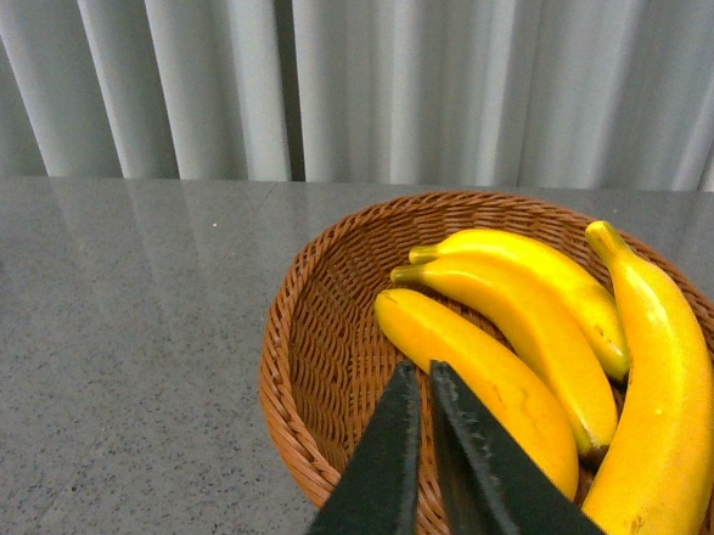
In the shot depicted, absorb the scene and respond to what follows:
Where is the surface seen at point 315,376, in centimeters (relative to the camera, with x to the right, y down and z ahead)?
(-2.4, 6.3, 28.0)

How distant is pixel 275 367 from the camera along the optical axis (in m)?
0.24

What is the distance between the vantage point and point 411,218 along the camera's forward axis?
16.23 inches

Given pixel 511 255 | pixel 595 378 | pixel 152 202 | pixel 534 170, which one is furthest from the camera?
pixel 534 170

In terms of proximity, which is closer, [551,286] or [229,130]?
[551,286]

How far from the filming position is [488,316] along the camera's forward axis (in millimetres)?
344

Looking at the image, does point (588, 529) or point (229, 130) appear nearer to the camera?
point (588, 529)

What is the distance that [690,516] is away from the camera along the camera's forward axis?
7.18 inches

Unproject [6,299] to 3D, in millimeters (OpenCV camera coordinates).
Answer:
(-301, 28, 418)

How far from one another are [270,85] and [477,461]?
0.59 meters

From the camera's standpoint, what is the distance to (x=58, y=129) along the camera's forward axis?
0.66m

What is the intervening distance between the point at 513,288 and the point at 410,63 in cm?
35.7

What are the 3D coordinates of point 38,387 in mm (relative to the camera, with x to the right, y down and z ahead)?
(-212, 80, 323)

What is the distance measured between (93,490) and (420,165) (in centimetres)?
51.6

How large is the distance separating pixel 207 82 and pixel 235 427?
0.49 meters

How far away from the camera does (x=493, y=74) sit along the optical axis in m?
0.58

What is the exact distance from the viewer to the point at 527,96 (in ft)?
1.97

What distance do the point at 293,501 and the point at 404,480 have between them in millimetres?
210

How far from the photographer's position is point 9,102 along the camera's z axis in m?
0.67

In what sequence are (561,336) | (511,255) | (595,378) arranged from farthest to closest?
(511,255) → (561,336) → (595,378)

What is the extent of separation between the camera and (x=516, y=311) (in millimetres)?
317

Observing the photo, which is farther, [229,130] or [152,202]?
[229,130]

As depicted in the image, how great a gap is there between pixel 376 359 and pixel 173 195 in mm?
415
